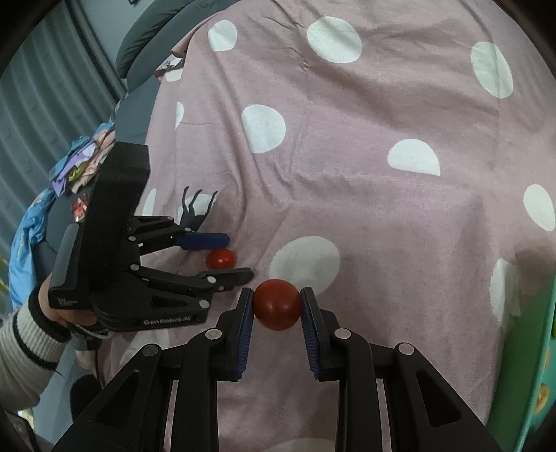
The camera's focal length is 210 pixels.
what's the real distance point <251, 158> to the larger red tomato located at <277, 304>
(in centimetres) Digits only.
21.0
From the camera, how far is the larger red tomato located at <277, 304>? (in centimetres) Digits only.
10.8
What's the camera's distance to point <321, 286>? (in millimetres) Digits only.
180
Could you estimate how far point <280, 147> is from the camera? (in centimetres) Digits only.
25.1
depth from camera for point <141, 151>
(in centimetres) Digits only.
10.2
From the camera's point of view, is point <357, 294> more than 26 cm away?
no
